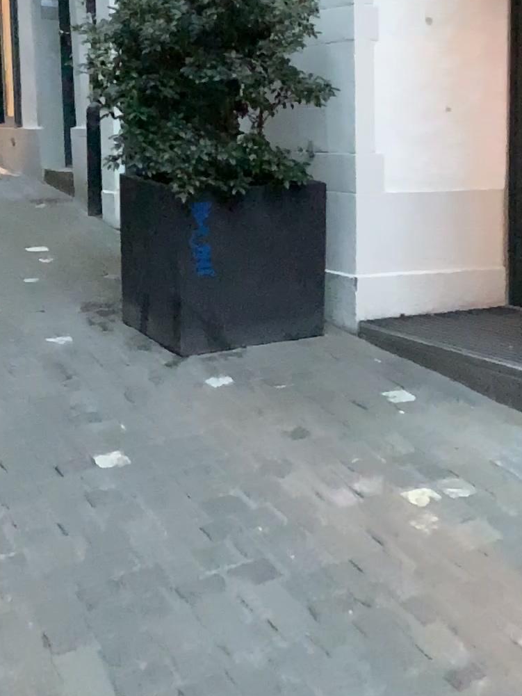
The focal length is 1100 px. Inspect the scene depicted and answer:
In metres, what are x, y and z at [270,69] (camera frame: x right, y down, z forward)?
(0.03, -0.98, 3.83)

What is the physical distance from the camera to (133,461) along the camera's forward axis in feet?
10.2

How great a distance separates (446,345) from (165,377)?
3.20 feet

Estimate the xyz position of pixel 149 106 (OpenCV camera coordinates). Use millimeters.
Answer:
(-401, -865, 3941)

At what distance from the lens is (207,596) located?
2425 mm

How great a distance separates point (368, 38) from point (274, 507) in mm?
2056

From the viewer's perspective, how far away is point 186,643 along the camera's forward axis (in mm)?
2264

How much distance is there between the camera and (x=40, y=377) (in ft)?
12.3

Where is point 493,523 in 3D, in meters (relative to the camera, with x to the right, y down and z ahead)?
(0.57, 0.43, 2.71)

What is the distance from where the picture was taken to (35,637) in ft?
7.51

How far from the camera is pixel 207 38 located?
12.7 ft

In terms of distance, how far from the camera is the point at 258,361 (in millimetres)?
3929

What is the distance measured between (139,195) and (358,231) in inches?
33.5

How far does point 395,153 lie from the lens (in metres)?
4.23

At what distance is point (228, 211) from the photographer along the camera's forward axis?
3.98m
